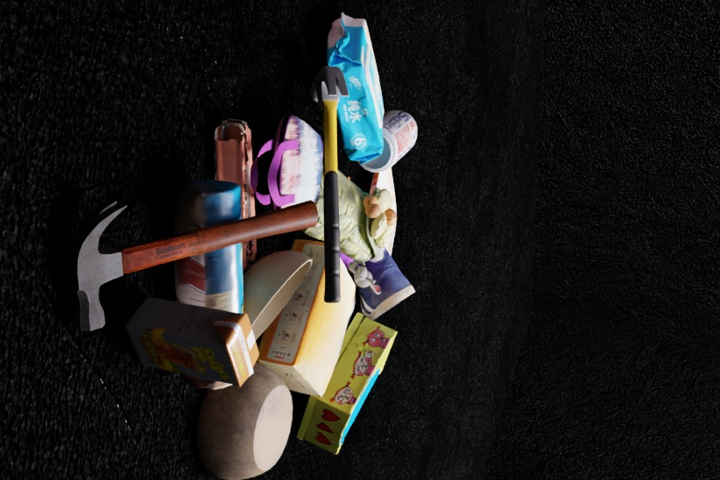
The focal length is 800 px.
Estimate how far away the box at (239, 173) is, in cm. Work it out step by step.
Edges: (236, 120), (245, 270)
Real size across the view ~ 18.0 cm
Size in the image = sqrt((245 - 236)**2 + (270 - 120)**2) = 150 px
Depth = focal length * real size / size in the image = 800 * 18.0 / 150 = 96.0 cm
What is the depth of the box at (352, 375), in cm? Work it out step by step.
Edges: (378, 322), (313, 444)
Real size across the view ~ 23.3 cm
Size in the image = sqrt((378 - 313)**2 + (444 - 322)**2) = 138 px
Depth = focal length * real size / size in the image = 800 * 23.3 / 138 = 135.1 cm
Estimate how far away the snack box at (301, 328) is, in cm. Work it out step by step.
Edges: (323, 244), (279, 377)
Real size across the view ~ 21.0 cm
Size in the image = sqrt((323 - 279)**2 + (377 - 244)**2) = 140 px
Depth = focal length * real size / size in the image = 800 * 21.0 / 140 = 120.0 cm
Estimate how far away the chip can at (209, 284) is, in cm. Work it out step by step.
Edges: (209, 180), (209, 388)
Real size across the view ~ 23.5 cm
Size in the image = 388 - 180 = 208 px
Depth = focal length * real size / size in the image = 800 * 23.5 / 208 = 90.4 cm
